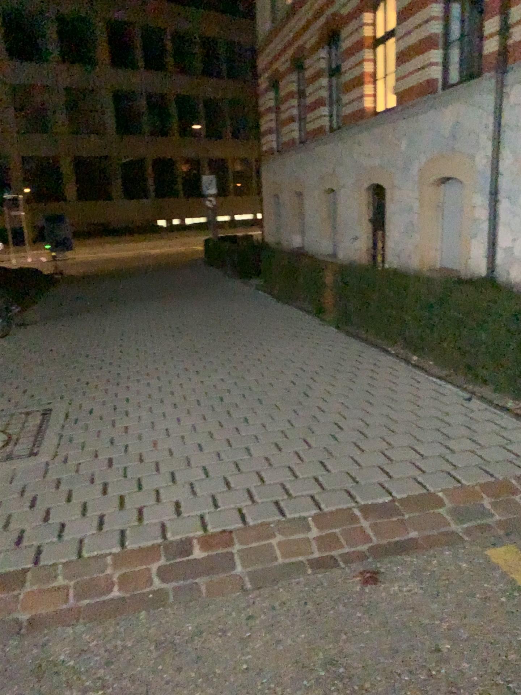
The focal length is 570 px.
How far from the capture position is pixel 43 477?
3535mm

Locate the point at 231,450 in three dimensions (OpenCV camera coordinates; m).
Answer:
(-0.19, 0.72, 3.75)

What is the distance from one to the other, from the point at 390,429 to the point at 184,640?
2.17 m

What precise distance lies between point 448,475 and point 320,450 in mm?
802

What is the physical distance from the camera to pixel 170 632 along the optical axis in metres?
2.19

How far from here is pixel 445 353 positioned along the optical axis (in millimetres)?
4910

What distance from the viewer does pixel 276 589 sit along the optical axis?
7.89 ft

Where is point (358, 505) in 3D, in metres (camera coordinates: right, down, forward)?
(0.51, 0.85, 2.97)

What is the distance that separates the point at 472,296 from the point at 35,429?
11.7 feet

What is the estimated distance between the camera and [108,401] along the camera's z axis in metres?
4.97

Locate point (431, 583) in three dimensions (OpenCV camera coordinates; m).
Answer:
(0.71, 1.00, 2.35)

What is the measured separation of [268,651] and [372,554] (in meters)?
0.73

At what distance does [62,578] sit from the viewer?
256cm

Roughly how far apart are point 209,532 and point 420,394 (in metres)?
2.39

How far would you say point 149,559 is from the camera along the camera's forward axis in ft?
8.68

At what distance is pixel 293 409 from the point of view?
4426mm

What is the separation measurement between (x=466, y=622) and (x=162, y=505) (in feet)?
5.30

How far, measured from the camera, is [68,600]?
95.8 inches
